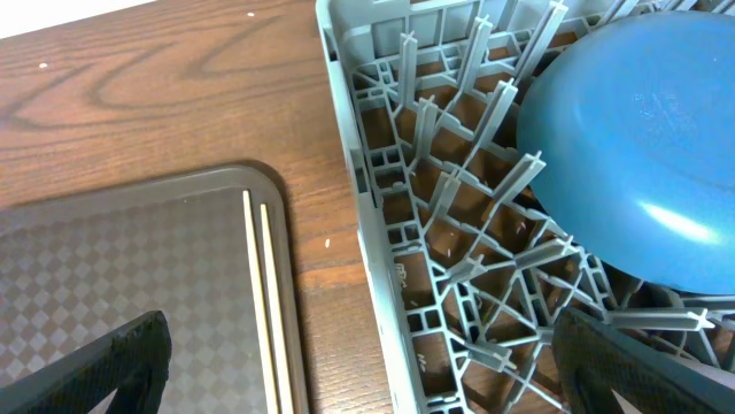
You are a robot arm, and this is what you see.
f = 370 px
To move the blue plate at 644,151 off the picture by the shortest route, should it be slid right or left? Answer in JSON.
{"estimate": "right"}

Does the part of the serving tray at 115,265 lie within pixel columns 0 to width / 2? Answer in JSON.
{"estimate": "yes"}

